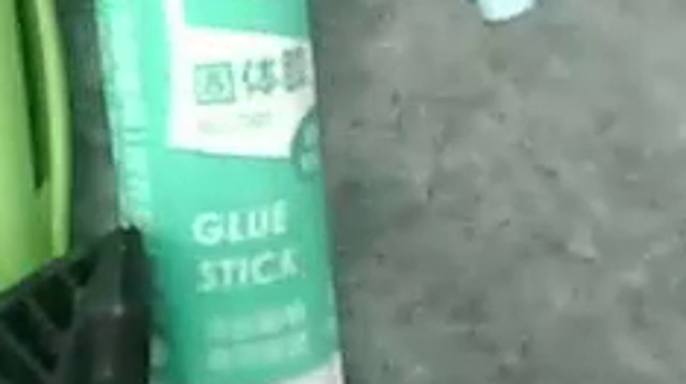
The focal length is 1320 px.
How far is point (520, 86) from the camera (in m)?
0.14
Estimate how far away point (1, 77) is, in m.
0.13
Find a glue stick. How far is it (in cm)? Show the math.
Location: (197, 42)
Endpoints: (99, 62), (312, 41)
Span in the image = √((312 - 99)² + (62 - 41)²) = 214 px
True span ≈ 2.1 cm
Depth = focal length × true span / span in the image = 1320 × 2.1 / 214 = 13.0 cm
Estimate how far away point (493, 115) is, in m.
0.14
